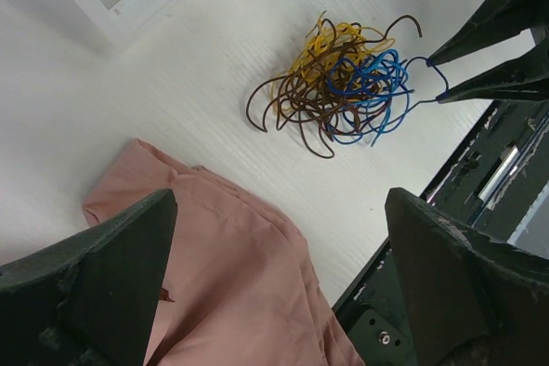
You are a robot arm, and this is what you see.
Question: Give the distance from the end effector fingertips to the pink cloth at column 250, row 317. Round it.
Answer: Around 0.19m to the pink cloth at column 250, row 317.

